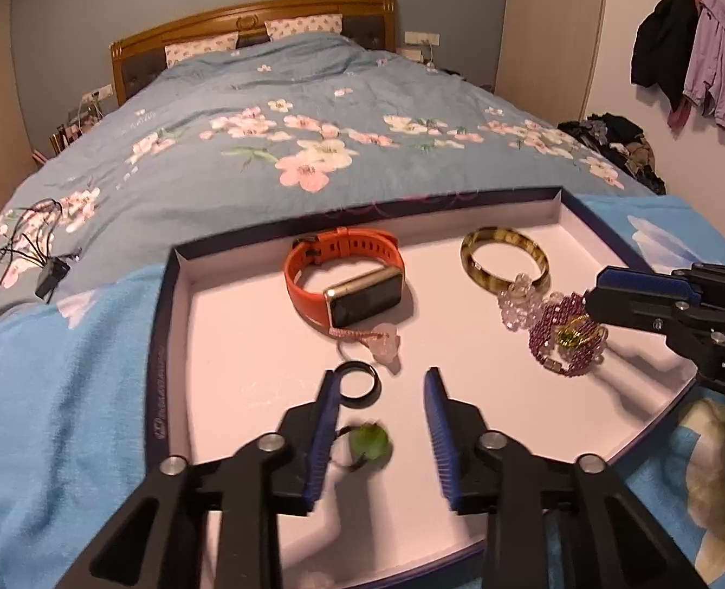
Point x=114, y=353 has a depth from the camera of 15.5 centimeters.
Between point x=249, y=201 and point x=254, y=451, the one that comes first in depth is point x=254, y=451.
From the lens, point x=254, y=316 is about 17.9 centimeters away.
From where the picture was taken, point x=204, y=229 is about 34.4 centimeters away.
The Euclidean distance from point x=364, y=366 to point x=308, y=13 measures 207.9 centimeters.
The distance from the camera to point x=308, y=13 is 139.0 centimeters.
